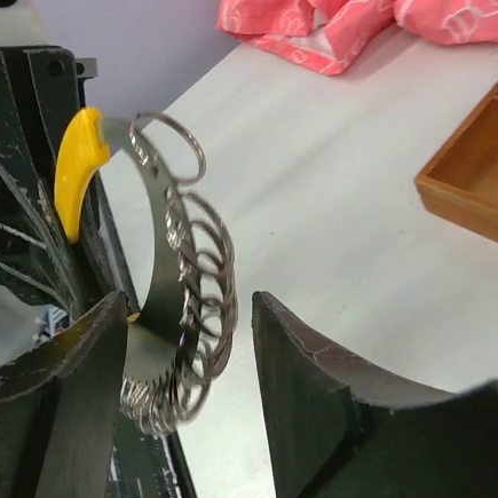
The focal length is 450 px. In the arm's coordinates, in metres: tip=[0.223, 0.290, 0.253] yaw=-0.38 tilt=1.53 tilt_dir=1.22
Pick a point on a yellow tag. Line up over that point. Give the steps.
Yellow tag: pixel (85, 150)
Going straight down, the gripper lands at: (378, 442)
Error right in the image: about -0.005 m
Error up in the image: about 0.029 m
Image right, in the arm's axes = (cos(yaw), sin(yaw)) = (cos(-0.38), sin(-0.38)) = (0.929, -0.371)
Image up, in the arm's axes = (-sin(yaw), cos(yaw)) = (0.371, 0.929)
Move = error right * image right + error up * image up = -0.005 * (0.929, -0.371) + 0.029 * (0.371, 0.929) = (0.006, 0.029) m
Goal = tip + move = (0.223, 0.290) + (0.006, 0.029) = (0.229, 0.319) m
Length of the move = sqrt(0.006^2 + 0.029^2) = 0.030 m
Lined up already (within 0.02 m)? 0.030 >= 0.02, so no
